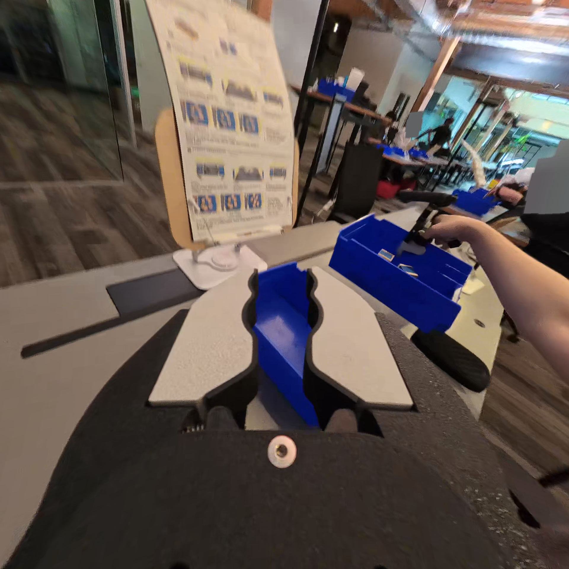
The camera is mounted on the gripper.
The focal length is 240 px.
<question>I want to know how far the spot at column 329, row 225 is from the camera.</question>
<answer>109.0 centimeters</answer>
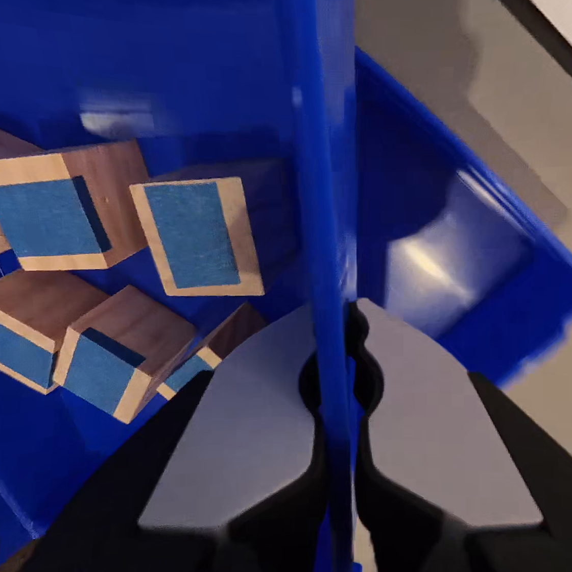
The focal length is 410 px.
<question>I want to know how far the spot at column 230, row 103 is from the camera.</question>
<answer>15.6 centimeters</answer>
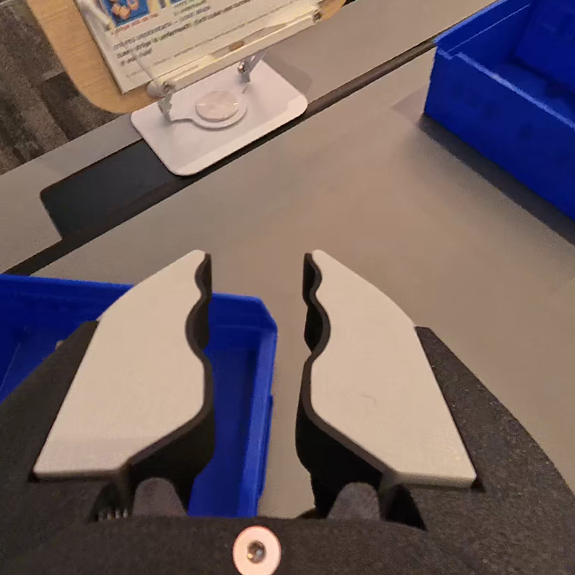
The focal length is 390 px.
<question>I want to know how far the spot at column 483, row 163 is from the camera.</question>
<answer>51.4 centimeters</answer>
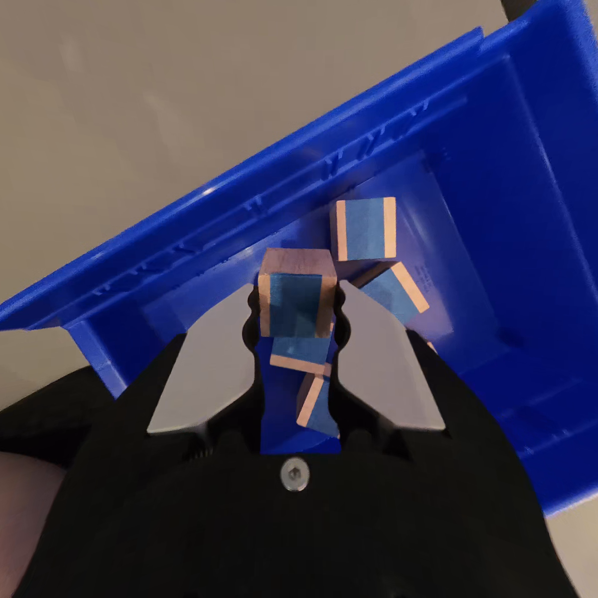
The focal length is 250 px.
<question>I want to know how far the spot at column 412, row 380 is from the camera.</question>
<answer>7.5 centimeters</answer>
